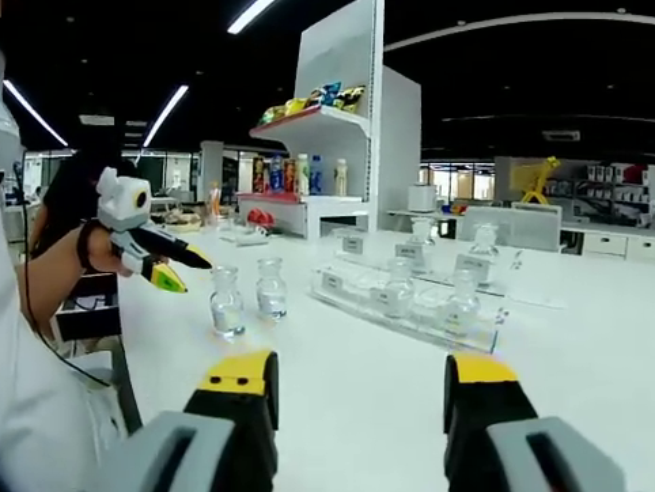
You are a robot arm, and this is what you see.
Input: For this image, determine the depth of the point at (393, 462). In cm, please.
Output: approximately 17 centimeters
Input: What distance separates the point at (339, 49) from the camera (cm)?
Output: approximately 134 centimeters
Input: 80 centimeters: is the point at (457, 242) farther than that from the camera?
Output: yes
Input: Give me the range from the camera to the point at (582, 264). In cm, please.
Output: approximately 65 centimeters
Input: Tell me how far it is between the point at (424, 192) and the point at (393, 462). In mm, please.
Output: approximately 2771 millimeters
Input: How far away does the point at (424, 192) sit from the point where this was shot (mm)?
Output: approximately 2688 millimeters
